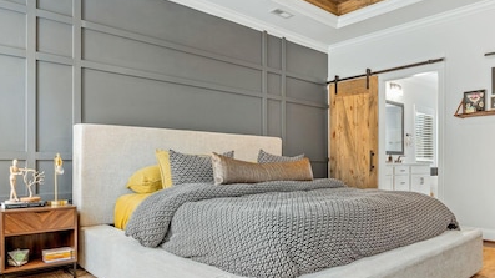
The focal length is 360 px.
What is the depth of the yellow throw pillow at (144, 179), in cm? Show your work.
Opposite edges: (125, 185), (162, 185)
Actual span ~ 30.4 cm
Span in the image = 162 - 125 = 37 px
Distance = focal length * actual span / span in the image = 360 * 30.4 / 37 = 295.8 cm
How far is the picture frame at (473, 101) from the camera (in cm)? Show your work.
Opposite edges: (473, 90), (473, 113)
Actual span ~ 25.4 cm
Span in the image = 113 - 90 = 23 px
Distance = focal length * actual span / span in the image = 360 * 25.4 / 23 = 397.6 cm
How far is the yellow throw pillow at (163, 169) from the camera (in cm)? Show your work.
Opposite edges: (161, 149), (165, 188)
Actual span ~ 33.0 cm
Span in the image = sqrt((165 - 161)**2 + (188 - 149)**2) = 39 px
Distance = focal length * actual span / span in the image = 360 * 33.0 / 39 = 304.6 cm
